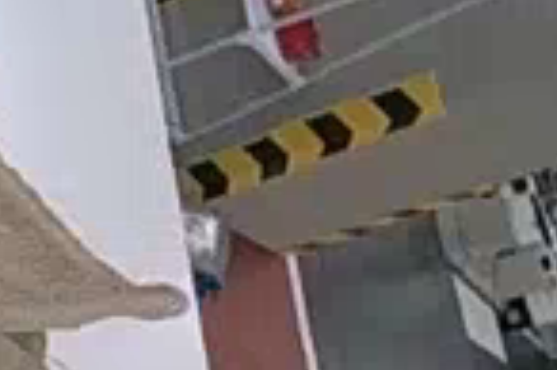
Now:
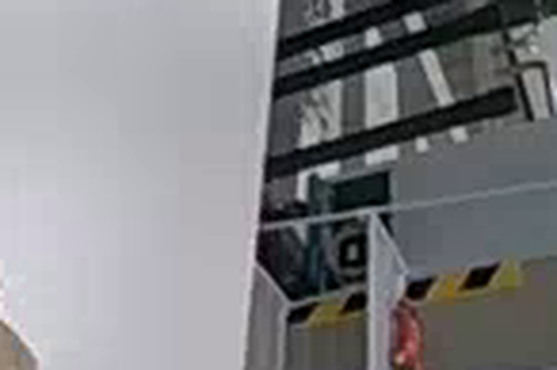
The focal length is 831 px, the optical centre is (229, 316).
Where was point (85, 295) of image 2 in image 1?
out of view
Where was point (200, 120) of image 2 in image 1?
out of view
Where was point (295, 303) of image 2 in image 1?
out of view
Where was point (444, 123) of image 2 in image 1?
out of view
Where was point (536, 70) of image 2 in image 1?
out of view
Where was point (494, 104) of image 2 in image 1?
out of view
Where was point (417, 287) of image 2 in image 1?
out of view
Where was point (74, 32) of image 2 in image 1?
out of view
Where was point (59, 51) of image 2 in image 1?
out of view
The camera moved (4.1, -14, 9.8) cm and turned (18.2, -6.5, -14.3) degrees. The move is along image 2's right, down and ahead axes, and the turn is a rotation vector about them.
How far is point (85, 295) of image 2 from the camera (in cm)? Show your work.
In image 1: out of view, so can't triangulate
Depth ≈ 43.1 cm
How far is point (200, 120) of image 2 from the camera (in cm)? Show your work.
In image 1: out of view, so can't triangulate
Depth ≈ 58.3 cm
